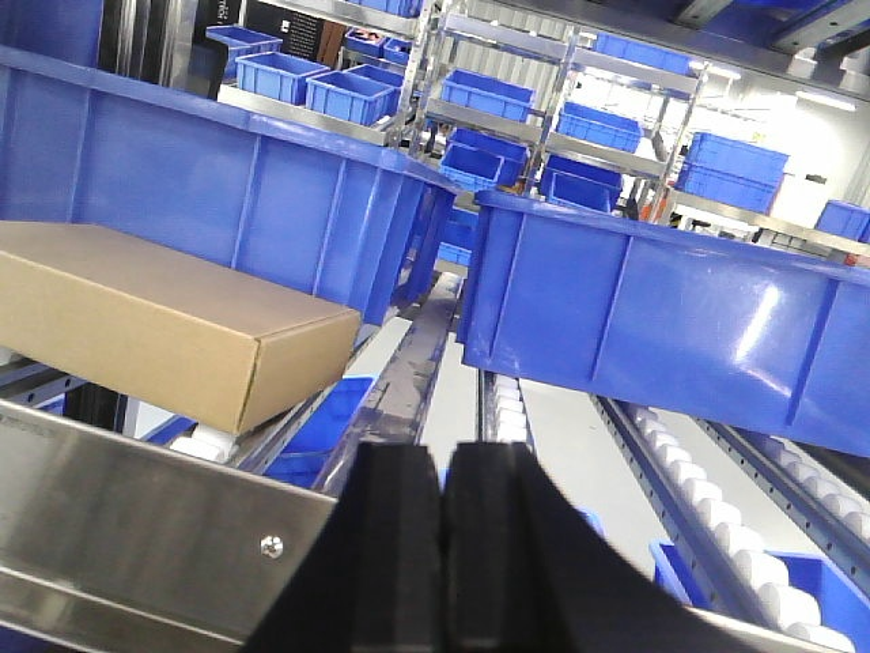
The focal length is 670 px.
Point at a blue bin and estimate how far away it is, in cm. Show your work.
Location: (581, 298)
Edges: (654, 404), (693, 234)
Size in pixels = √((693 − 654)² + (404 − 234)²) = 174 px
Actual size ≈ 16.9 cm
Distance = focal length × actual size / size in pixels = 670 × 16.9 / 174 = 65.1 cm
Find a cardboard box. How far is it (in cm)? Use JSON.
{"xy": [219, 346], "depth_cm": 34.7}
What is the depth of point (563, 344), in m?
0.66
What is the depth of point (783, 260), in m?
0.61
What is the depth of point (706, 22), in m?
0.92
